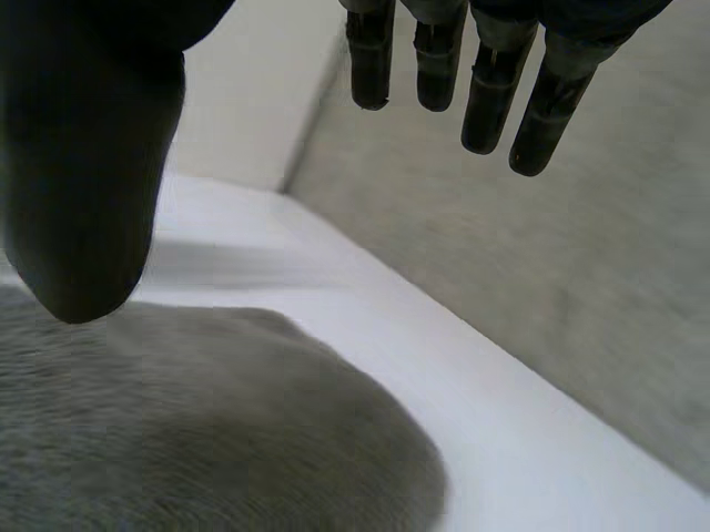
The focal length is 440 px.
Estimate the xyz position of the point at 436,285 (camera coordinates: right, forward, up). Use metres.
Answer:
(0.139, 0.715, -0.038)

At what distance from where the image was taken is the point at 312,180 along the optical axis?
90.5 centimetres

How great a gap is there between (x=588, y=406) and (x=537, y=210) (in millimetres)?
271

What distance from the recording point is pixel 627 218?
548 mm

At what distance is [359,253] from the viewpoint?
0.78m

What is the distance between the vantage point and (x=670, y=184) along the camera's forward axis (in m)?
0.52

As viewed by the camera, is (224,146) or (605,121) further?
(224,146)

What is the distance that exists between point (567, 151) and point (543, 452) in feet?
1.30

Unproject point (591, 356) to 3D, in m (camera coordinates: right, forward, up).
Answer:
(0.315, 0.568, -0.123)

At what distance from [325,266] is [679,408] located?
0.47 meters

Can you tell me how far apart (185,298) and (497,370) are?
38.7 centimetres

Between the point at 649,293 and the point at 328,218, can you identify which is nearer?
the point at 649,293

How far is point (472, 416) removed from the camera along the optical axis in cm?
42.2

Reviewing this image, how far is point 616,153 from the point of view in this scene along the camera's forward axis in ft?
1.83

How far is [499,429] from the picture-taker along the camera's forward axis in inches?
16.61

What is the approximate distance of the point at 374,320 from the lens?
20.65 inches

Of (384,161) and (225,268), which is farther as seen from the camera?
(384,161)

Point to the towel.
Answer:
(188, 432)
